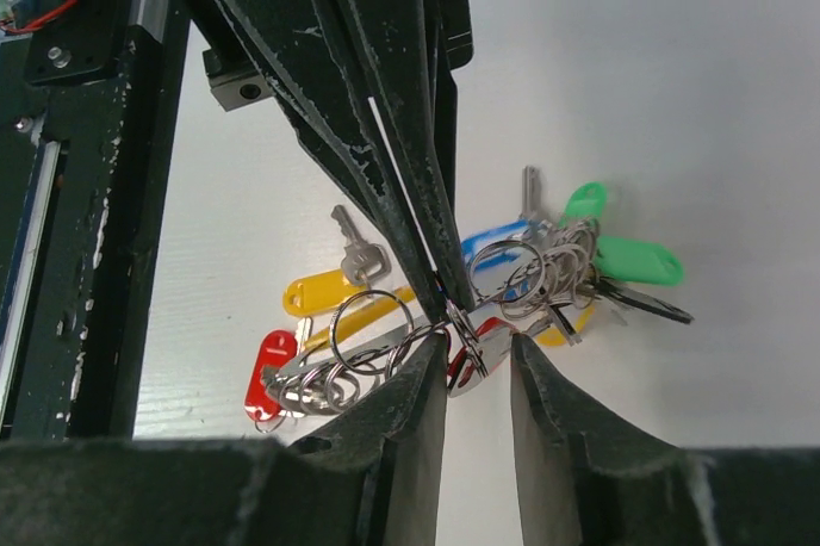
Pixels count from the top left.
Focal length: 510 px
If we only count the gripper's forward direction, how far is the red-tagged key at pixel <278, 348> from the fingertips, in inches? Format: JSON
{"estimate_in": 2.6}
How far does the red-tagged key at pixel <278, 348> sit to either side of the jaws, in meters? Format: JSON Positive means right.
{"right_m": -0.109}
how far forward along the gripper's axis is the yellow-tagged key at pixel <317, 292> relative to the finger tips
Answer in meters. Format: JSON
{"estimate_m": 0.092}
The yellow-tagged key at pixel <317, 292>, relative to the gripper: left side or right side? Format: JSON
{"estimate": "left"}
